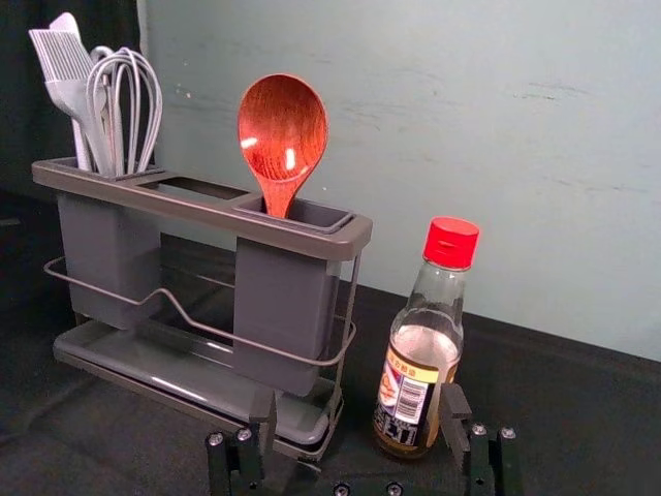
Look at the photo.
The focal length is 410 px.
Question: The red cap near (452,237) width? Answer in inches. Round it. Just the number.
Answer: 1

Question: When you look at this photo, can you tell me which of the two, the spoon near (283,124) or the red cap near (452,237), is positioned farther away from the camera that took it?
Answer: spoon

